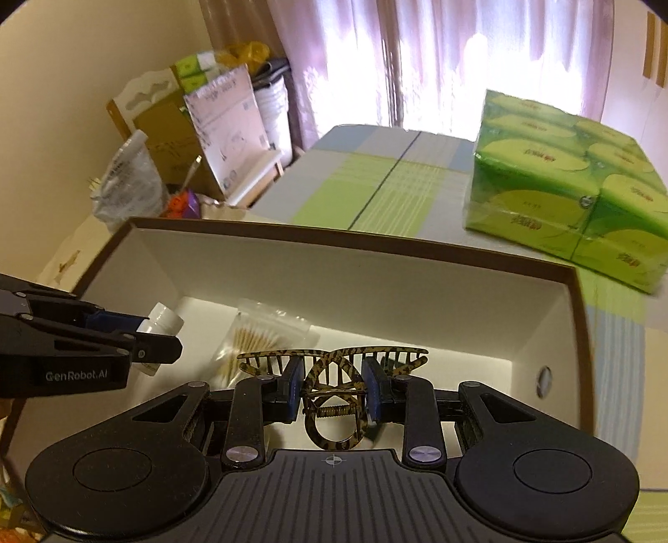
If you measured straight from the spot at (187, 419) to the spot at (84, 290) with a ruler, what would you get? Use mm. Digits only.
202
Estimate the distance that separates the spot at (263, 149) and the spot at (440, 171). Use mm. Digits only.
916
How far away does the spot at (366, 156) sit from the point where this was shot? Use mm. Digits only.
427
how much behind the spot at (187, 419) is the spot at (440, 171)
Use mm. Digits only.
316
